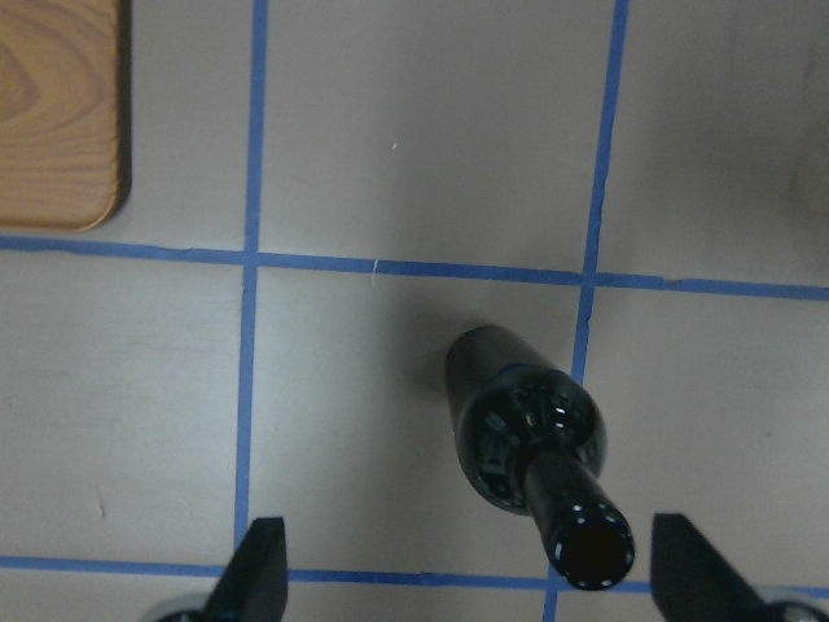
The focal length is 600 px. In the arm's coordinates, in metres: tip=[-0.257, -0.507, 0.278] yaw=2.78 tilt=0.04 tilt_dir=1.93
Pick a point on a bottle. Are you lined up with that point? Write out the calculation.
Bottle: pixel (527, 426)
Spot straight below the gripper: (425, 341)
Offset right in the picture: about 0.038 m
Offset up in the picture: about -0.007 m
Picture right, in the arm's axes = (cos(yaw), sin(yaw)) = (cos(2.78), sin(2.78)) = (-0.935, 0.354)
Picture up, in the arm's axes = (-sin(yaw), cos(yaw)) = (-0.354, -0.935)
Move = offset right * picture right + offset up * picture up = 0.038 * (-0.935, 0.354) + (-0.007) * (-0.354, -0.935) = (-0.033, 0.020) m
Target = tip + move = (-0.257, -0.507) + (-0.033, 0.020) = (-0.290, -0.487) m
Distance to move = sqrt((-0.033)^2 + 0.020^2) = 0.039 m
Lined up (within 0.02 m)? 0.039 >= 0.02, so no
